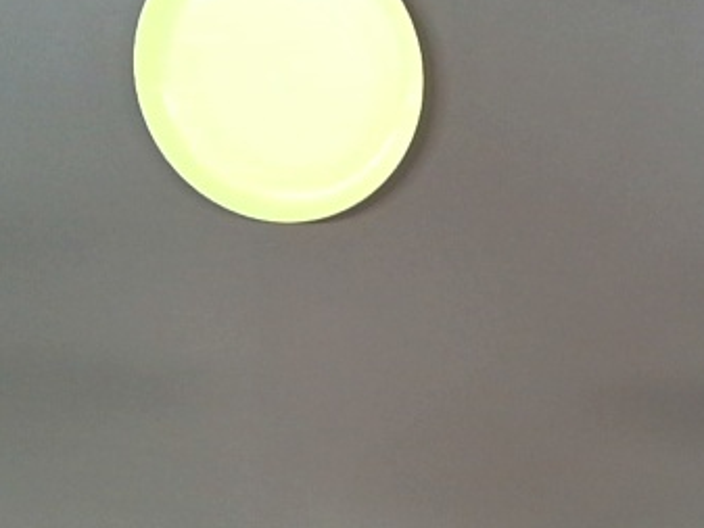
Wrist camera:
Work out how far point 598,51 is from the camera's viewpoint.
About 51.8 cm.
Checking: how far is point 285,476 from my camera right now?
I'd estimate 62.7 cm.
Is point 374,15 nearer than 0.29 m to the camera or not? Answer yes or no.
no
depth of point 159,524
Point 159,524 sits about 65.4 cm away.
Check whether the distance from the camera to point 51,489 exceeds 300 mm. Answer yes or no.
yes
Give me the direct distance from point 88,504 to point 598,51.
It's about 51.2 cm.
